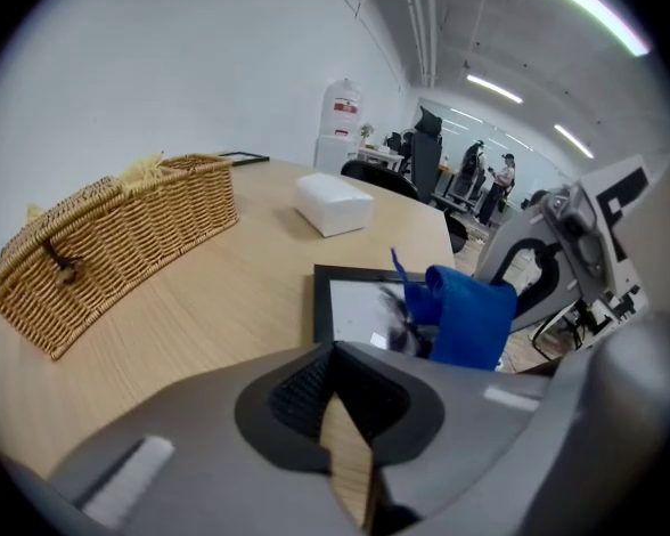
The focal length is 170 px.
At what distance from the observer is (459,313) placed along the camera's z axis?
0.10 metres

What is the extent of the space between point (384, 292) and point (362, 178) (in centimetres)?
75.3

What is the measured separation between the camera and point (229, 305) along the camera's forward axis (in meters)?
0.13

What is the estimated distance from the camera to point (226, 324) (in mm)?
121

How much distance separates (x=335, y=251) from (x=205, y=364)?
17.7 centimetres

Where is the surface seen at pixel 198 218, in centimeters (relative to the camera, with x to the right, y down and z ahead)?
(-16.1, -5.8, 16.5)

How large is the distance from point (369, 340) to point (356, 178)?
0.83 meters

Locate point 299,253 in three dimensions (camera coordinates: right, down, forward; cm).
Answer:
(-4.3, -1.7, 20.0)

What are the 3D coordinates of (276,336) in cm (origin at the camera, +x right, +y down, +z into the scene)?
(-4.5, 5.4, 12.5)

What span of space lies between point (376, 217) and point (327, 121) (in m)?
1.38

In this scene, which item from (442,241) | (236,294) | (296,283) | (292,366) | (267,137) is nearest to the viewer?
(292,366)

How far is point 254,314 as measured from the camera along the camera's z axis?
5.29 inches

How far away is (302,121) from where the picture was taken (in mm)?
1001

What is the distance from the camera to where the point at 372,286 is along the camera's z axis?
0.17 m

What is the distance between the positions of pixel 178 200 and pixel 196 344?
0.15 metres

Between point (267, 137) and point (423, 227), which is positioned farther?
point (267, 137)

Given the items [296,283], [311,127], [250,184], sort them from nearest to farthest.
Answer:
1. [296,283]
2. [250,184]
3. [311,127]

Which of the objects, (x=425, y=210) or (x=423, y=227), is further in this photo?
(x=425, y=210)

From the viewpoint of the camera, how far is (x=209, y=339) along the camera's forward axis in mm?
109

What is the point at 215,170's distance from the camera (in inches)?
6.20

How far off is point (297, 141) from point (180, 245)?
4.258 feet

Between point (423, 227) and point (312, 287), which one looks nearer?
point (312, 287)

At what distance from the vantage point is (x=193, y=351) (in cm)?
9.9
